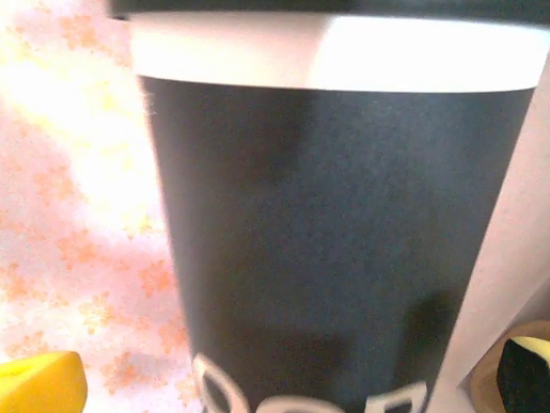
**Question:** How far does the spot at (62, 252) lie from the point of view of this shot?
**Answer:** about 0.578 meters

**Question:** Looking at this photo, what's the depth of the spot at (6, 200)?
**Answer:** about 0.541 meters

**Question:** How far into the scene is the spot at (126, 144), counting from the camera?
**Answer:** about 0.644 meters

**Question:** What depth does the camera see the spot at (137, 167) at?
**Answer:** about 0.652 meters

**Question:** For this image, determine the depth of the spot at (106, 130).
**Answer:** about 0.626 meters

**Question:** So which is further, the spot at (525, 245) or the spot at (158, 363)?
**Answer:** the spot at (158, 363)

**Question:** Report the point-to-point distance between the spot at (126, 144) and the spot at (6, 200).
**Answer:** about 0.178 meters

